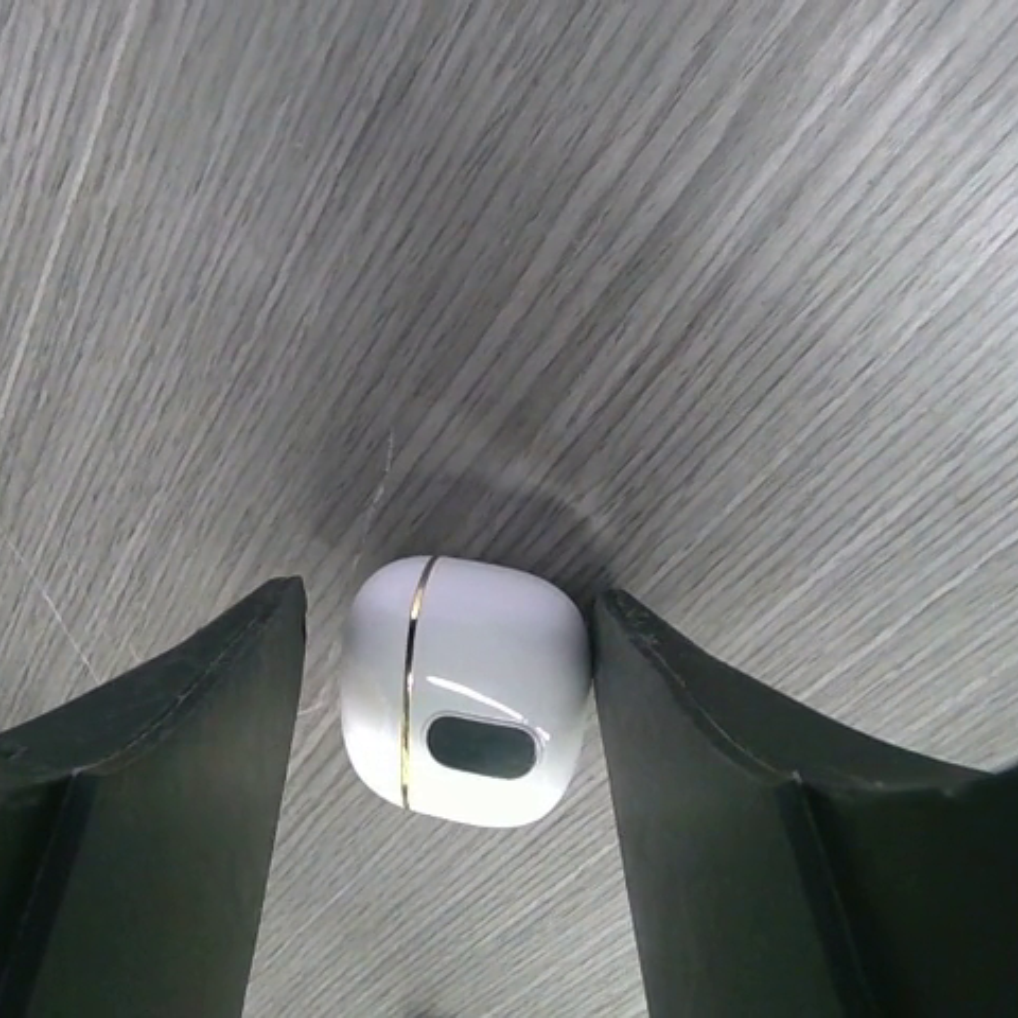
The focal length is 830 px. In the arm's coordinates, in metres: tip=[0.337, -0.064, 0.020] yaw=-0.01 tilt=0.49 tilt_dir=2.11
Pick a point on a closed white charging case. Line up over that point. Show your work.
Closed white charging case: pixel (467, 690)
Going straight down, the gripper lands at: (443, 608)
Gap right in the picture ≈ 0.009 m
Gap up in the picture ≈ -0.005 m
Picture right, in the arm's axes = (cos(yaw), sin(yaw)) = (cos(-0.01), sin(-0.01)) = (1.000, -0.010)
Picture up, in the arm's axes = (-sin(yaw), cos(yaw)) = (0.010, 1.000)
Move = gap right · picture right + gap up · picture up = 0.009 · (1.000, -0.010) + (-0.005) · (0.010, 1.000) = (0.009, -0.005) m
Target = tip + move = (0.337, -0.064) + (0.009, -0.005) = (0.346, -0.069) m
Distance to move = √(0.009² + (-0.005)²) = 0.010 m
Lined up before moving (within 0.02 m)? 0.010 < 0.02, so yes
